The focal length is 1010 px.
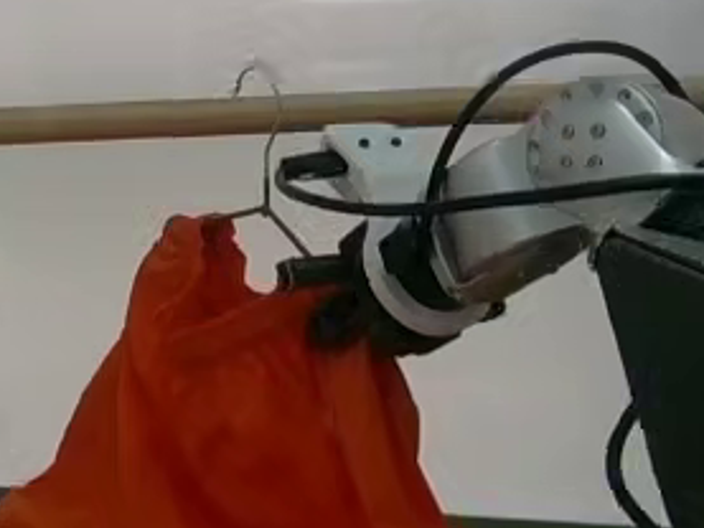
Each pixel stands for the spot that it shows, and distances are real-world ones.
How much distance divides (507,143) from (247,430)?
0.653 ft

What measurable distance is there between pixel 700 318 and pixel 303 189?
44.1cm

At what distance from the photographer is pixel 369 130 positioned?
485 millimetres

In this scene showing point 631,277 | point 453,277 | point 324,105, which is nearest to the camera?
point 631,277

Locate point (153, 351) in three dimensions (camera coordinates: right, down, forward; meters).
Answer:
(-0.107, 0.047, 0.534)

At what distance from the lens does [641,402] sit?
10.7 centimetres

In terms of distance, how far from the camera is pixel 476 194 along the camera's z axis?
1.440 feet

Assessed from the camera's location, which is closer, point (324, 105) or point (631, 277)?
point (631, 277)

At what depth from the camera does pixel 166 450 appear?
0.54 metres

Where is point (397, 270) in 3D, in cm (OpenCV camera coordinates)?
(1.9, 0.2, 46.3)

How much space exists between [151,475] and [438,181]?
0.755ft

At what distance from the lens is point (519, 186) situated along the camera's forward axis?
430 millimetres

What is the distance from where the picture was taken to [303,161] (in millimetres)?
500

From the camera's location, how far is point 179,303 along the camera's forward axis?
1.768 feet

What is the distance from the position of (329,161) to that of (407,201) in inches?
2.14

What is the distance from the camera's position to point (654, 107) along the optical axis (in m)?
0.41

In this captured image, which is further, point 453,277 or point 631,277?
point 453,277

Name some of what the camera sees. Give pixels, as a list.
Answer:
- wire hanger (268,178)
